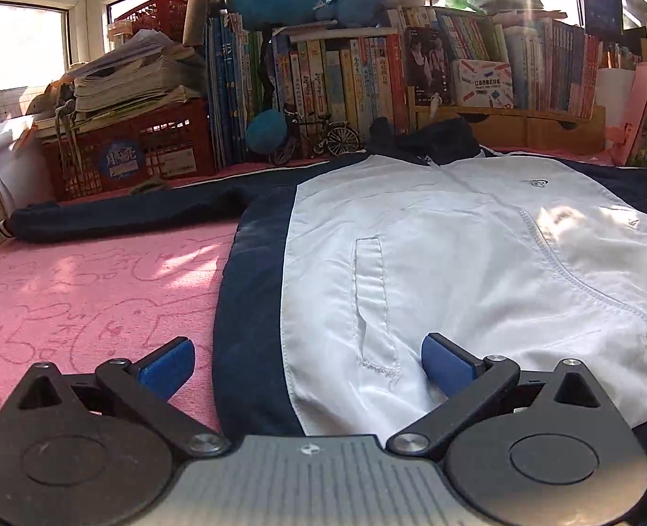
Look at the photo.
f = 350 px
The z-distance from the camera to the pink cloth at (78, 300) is 22 cm.
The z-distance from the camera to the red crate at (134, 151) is 55 cm.
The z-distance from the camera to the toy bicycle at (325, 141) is 59 cm.
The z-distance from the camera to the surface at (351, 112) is 61 cm.
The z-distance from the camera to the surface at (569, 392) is 8 cm.
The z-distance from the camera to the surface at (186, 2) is 47 cm.
